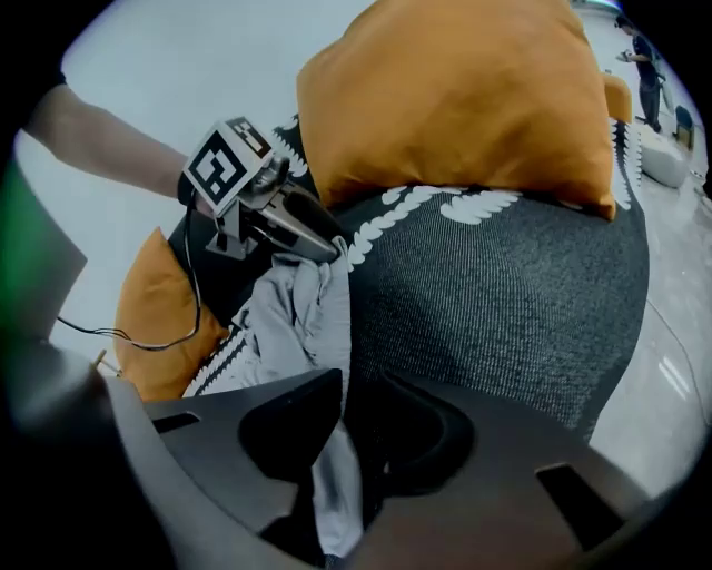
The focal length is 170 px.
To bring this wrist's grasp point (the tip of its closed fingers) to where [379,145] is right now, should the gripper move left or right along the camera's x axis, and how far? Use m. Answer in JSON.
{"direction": "right", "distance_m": 0.037}

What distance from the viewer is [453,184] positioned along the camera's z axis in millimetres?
171

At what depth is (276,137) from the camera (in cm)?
32.2

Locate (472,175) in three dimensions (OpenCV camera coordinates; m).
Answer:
(0.128, -0.123, 0.148)

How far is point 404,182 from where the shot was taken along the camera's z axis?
0.209 metres

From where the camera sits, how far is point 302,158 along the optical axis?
362 millimetres

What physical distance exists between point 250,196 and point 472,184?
246 mm

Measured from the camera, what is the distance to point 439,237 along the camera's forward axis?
0.478 ft

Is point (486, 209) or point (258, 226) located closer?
point (486, 209)

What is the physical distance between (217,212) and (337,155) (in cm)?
21.1

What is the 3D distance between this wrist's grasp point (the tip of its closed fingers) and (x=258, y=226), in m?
0.174

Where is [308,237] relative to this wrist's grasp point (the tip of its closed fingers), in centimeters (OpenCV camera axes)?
(-4.7, -10.6, 7.2)

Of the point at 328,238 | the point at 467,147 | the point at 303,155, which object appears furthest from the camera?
the point at 303,155

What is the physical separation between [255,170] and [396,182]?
7.12 inches

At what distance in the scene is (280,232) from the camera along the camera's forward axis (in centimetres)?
17.4

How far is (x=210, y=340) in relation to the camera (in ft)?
0.985

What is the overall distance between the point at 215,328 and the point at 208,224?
0.855 ft

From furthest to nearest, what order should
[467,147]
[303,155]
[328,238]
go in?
1. [303,155]
2. [328,238]
3. [467,147]

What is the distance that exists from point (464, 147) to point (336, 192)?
0.797 feet

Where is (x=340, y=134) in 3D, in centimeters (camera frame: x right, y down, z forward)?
(-2.6, -23.6, 21.1)

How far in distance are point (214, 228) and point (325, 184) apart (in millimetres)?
305

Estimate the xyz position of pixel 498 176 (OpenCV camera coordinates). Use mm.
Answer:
(151, -116, 130)

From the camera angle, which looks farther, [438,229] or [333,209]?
[333,209]

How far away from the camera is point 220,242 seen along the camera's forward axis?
189 millimetres

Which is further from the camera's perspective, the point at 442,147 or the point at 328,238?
the point at 328,238

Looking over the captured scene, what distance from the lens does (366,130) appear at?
0.181 m
